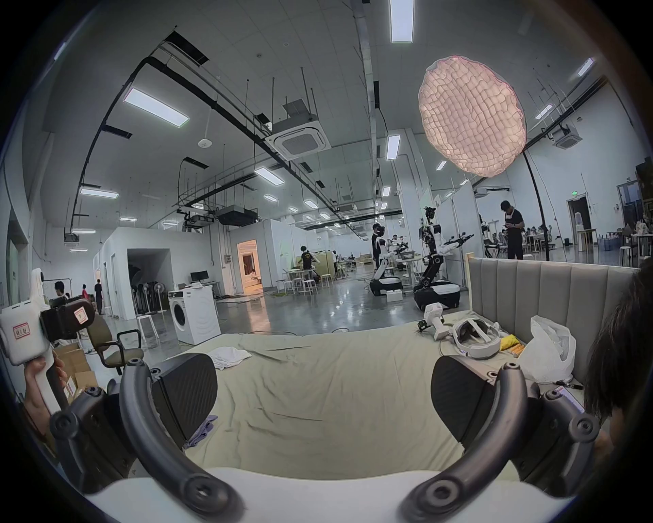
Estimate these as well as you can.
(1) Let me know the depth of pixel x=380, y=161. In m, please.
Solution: I'd estimate 7.028m.
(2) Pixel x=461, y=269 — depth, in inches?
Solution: That's 125.5in.
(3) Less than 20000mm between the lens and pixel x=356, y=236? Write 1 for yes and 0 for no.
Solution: 1
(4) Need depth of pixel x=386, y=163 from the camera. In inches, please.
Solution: I'd say 271.9in.
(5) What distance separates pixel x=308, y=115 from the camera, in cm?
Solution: 281.9cm.
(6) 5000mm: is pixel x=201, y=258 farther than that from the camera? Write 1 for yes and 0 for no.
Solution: 1
